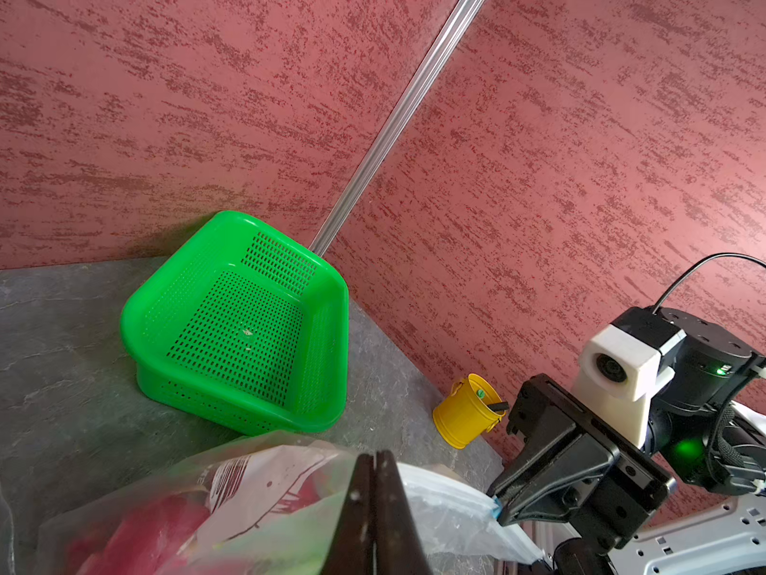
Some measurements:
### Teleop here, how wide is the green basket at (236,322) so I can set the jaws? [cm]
26.8cm.

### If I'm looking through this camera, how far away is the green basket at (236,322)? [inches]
20.8in.

